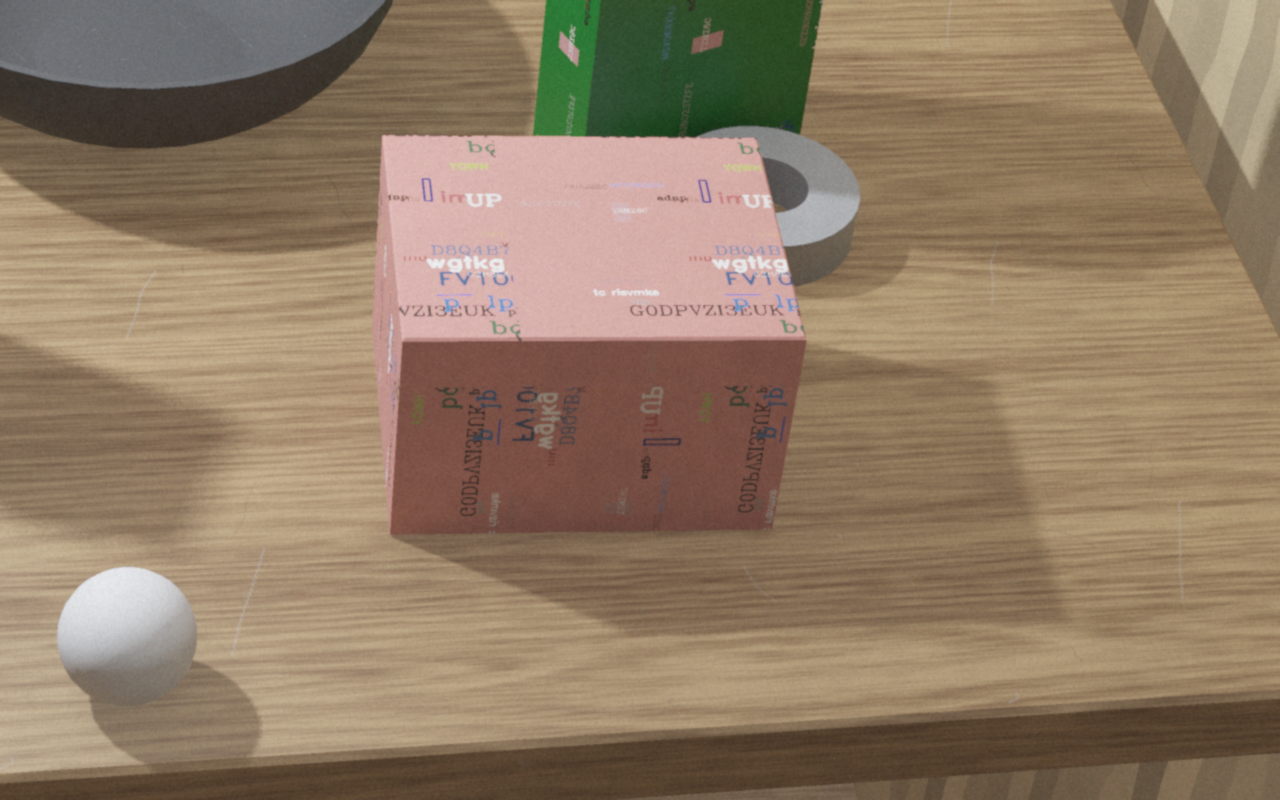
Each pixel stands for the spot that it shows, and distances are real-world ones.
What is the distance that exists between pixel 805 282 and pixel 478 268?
6.90 inches

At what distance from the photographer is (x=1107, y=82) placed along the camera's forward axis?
1.150 metres

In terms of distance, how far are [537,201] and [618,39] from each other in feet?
0.376

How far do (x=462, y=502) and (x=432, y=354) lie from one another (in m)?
0.062

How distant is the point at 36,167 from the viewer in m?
1.044

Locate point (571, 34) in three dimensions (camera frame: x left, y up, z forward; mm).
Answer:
(24, 126, 1029)

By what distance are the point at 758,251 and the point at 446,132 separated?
20.2 centimetres

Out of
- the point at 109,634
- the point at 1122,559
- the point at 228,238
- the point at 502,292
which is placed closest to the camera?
the point at 109,634

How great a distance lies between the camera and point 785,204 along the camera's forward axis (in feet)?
3.507

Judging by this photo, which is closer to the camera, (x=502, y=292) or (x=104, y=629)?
(x=104, y=629)

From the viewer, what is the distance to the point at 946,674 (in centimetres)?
90.6

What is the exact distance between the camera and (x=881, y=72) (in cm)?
114.0

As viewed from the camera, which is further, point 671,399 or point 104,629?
point 671,399

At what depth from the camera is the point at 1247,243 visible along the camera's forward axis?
1172 mm

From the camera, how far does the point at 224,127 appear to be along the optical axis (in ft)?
3.340

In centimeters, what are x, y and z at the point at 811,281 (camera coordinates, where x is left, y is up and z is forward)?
(-6.0, 4.1, 104.0)

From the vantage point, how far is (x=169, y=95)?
3.253 ft
